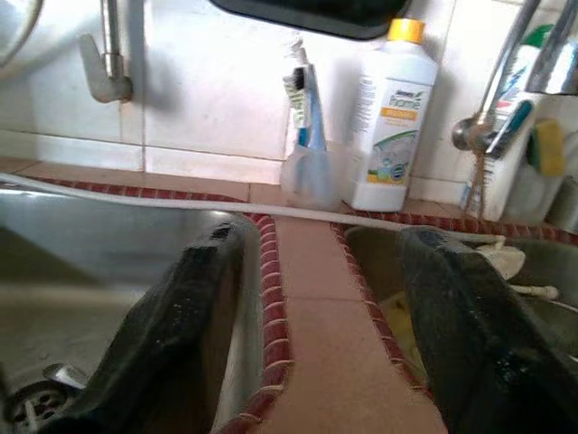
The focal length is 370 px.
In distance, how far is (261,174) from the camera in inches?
19.78

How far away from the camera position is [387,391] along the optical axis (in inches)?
7.77

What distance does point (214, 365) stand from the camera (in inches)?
2.71

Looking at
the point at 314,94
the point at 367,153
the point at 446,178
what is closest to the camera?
the point at 314,94

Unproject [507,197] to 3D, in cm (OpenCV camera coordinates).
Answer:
(28.7, -2.0, 47.4)

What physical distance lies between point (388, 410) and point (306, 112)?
0.926 ft

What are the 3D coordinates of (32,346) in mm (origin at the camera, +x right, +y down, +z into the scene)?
(-275, 144, 383)

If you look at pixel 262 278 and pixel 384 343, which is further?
pixel 262 278

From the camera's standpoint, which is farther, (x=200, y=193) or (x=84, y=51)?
(x=200, y=193)

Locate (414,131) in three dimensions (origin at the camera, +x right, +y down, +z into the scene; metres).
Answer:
(0.147, -0.095, 0.425)

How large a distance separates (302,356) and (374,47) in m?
0.395

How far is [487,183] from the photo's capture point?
472 millimetres

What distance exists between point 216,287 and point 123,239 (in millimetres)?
403

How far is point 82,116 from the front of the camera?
17.98 inches

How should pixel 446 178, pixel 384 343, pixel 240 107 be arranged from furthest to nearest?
pixel 446 178 > pixel 240 107 > pixel 384 343

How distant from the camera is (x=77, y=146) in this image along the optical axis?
46.8cm

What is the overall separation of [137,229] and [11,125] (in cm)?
21.9

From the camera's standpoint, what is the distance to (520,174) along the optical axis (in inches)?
18.11

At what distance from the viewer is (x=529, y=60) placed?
0.433 meters

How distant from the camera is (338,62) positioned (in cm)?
46.2

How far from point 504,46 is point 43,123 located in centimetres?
58.5

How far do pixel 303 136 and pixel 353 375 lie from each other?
0.260 metres

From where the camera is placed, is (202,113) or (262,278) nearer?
(262,278)
